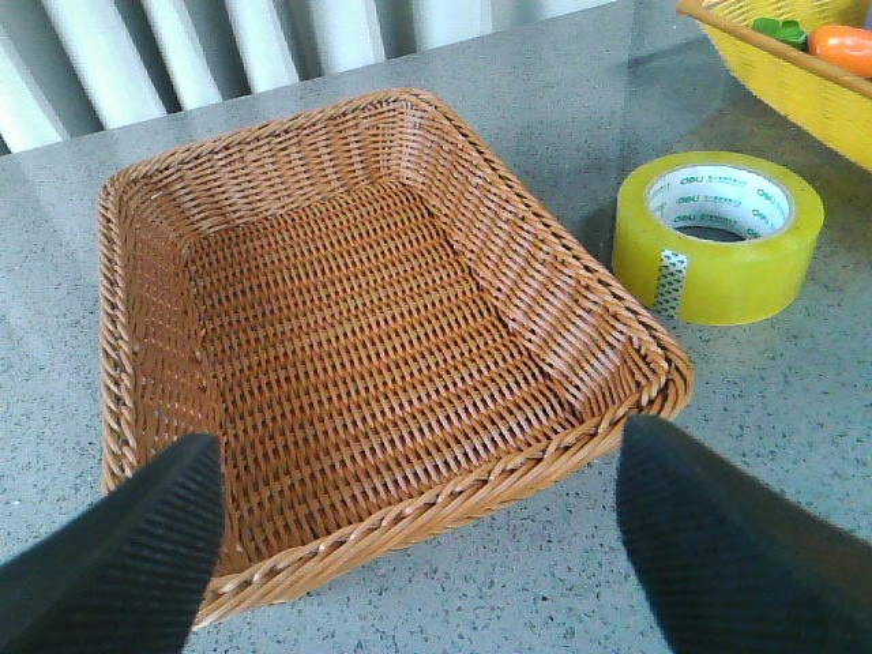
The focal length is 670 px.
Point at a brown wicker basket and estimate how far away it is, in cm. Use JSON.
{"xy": [337, 292], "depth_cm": 42.2}
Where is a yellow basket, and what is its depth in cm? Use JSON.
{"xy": [824, 98], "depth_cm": 46.8}
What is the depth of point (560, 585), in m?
0.286
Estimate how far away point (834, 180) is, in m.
0.464
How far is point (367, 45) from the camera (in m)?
0.687
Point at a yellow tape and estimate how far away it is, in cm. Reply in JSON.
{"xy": [698, 279], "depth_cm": 36.5}
